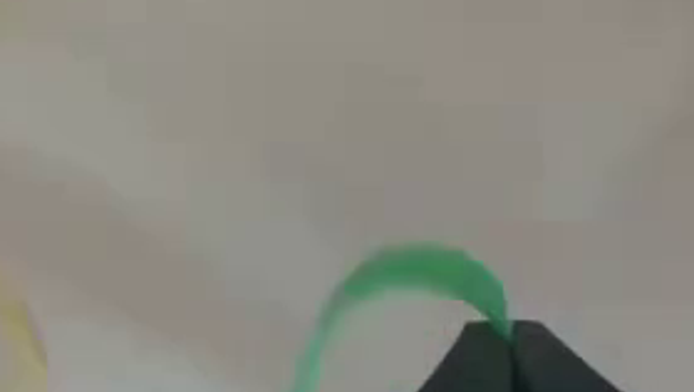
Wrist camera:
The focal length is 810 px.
Quick one: depth of the surface at x=658, y=102 (centimetres)? Just the number. Answer: 14.7
What's the front-to-back distance from the surface at x=620, y=26 to the surface at x=6, y=244, relative to the camera (centimetres)? Just the number. Answer: 2.9
For this image, determine the depth of the surface at x=365, y=224. Use centimetres. Just the number. Answer: 16.2
How distant is the surface at x=529, y=239 from the surface at x=219, y=26 (centimetres)? Just the number. Answer: 7.2
